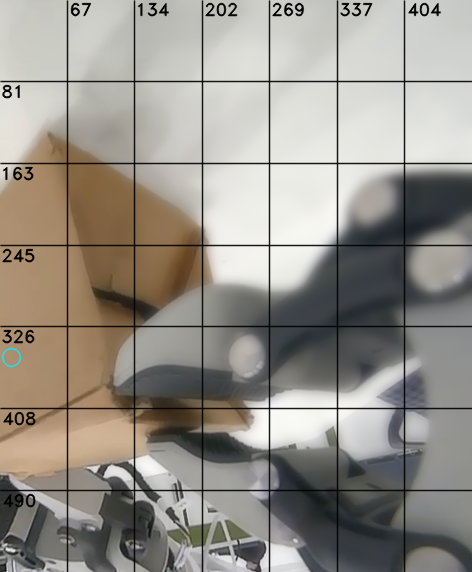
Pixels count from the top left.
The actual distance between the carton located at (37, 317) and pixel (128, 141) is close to 62 mm.
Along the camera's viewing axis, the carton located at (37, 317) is 117 mm out.
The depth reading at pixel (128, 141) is 139 mm.
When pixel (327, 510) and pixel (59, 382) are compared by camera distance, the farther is pixel (59, 382).
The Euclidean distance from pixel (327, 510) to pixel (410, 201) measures 52 mm.
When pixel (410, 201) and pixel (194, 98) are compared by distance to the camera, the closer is pixel (410, 201).
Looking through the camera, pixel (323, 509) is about 72 mm away.
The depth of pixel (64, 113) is 123 mm.
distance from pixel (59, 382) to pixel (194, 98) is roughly 90 mm
